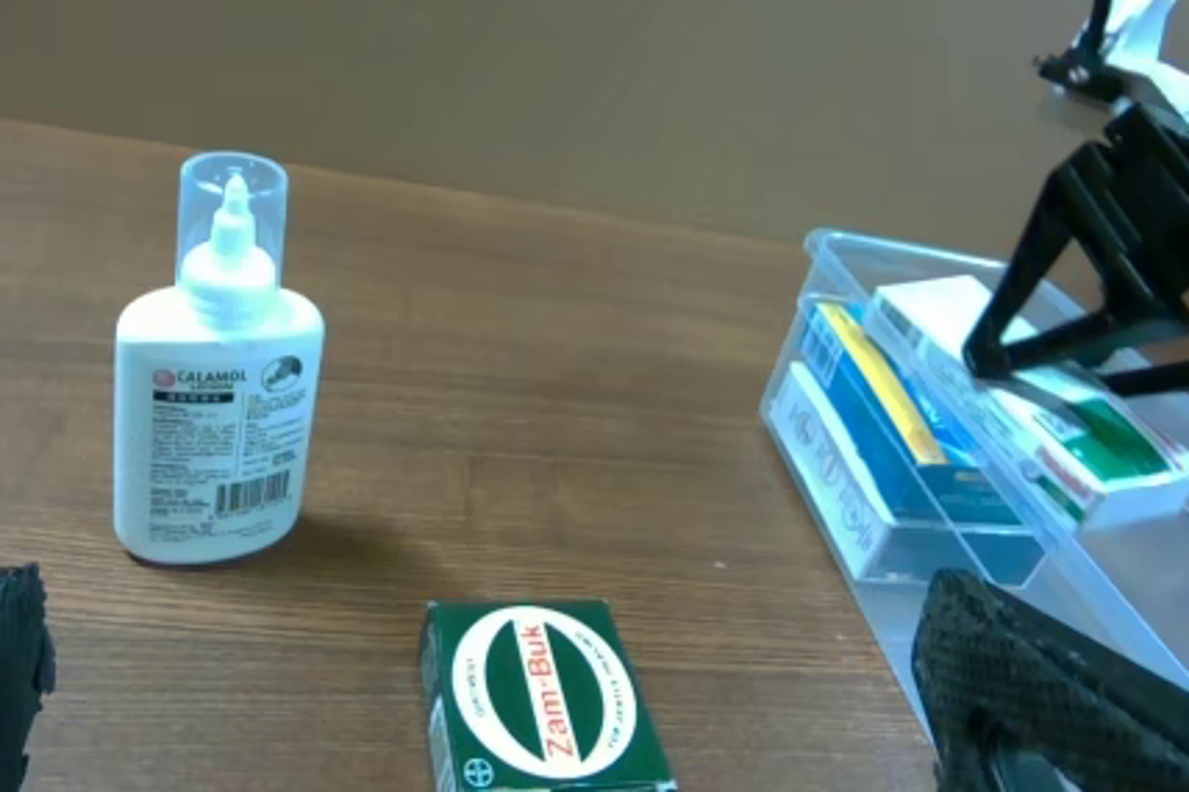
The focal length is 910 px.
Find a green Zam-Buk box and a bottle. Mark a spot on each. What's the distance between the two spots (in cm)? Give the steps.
Green Zam-Buk box: pixel (531, 693), depth ~ 26.3 cm
Bottle: pixel (218, 334), depth ~ 26.2 cm
Gap in the image plane ~ 13.9 cm
Depth gap = 26.3 - 26.2 = 0.1 cm
Total distance = sqrt(gap in the image plane**2 + depth gap**2) = sqrt(13.9**2 + 0.1**2) = 13.9 cm
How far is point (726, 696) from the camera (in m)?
0.31
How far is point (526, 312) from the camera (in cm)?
51.0
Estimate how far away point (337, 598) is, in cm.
31.1
